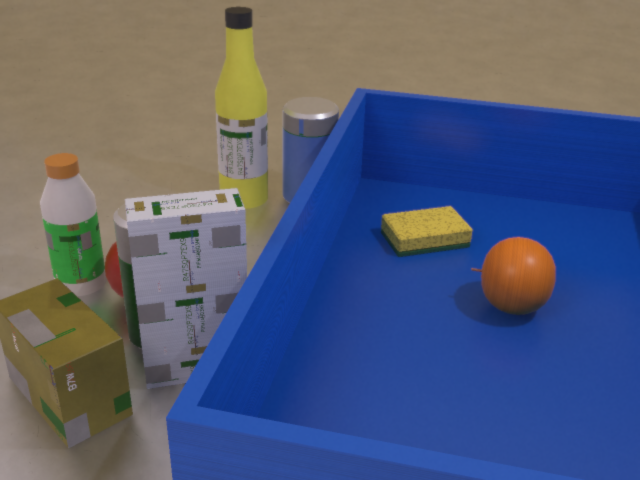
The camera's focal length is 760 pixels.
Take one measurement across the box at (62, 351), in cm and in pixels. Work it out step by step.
Real span ≈ 13.2 cm
Opposite edges: (29, 289), (104, 429)
Span in pixels = √((104 - 29)² + (429 - 289)²) = 159 px
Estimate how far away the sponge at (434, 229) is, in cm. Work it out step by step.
Real span ≈ 9.5 cm
Opposite edges: (383, 236), (469, 226)
Span in pixels = √((469 - 383)² + (236 - 226)²) = 87 px
Depth = focal length · real span / span in pixels = 760 · 9.5 / 87 = 83.0 cm
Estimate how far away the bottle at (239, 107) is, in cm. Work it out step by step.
Real span ≈ 5.7 cm
Opposite edges: (216, 108), (266, 107)
Span in pixels = √((266 - 216)² + (108 - 107)²) = 50 px
Depth = focal length · real span / span in pixels = 760 · 5.7 / 50 = 86.6 cm
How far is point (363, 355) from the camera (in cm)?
69.2
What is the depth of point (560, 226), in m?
0.905
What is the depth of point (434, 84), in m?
1.335
